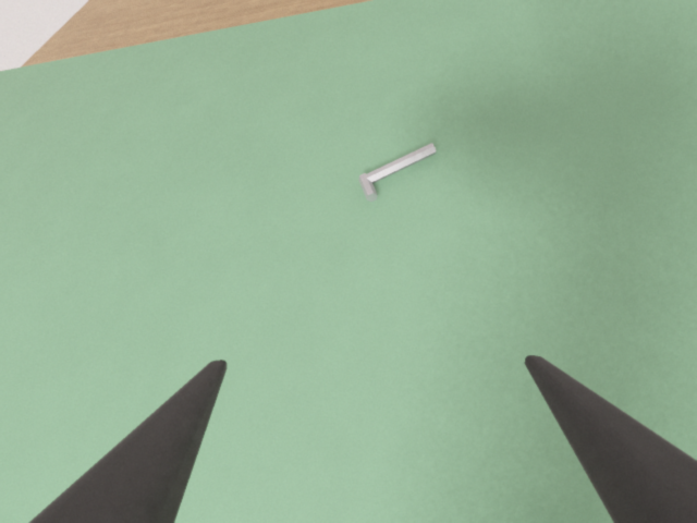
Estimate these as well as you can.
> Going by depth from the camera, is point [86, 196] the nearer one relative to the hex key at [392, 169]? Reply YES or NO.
NO.
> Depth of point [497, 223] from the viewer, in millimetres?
318 millimetres.
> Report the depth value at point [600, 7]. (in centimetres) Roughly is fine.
41 centimetres.
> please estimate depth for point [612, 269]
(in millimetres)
271 millimetres.
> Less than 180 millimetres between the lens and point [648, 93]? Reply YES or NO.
NO.
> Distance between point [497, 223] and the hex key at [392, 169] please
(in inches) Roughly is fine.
4 inches.
